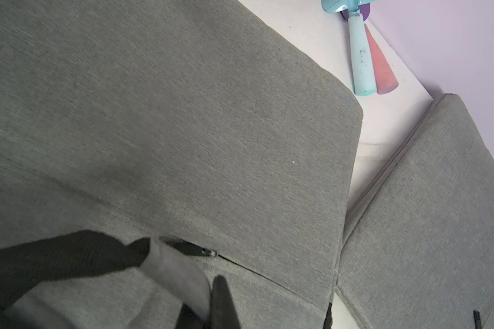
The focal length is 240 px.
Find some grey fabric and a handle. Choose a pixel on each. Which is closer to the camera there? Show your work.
Grey fabric: pixel (437, 255), depth ≈ 29.6 cm
Handle: pixel (362, 65), depth ≈ 33.7 cm
Depths: 29.6 < 33.7
Closer to the camera: grey fabric
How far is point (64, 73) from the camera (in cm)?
16.0
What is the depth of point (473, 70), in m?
0.409
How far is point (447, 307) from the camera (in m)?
0.289
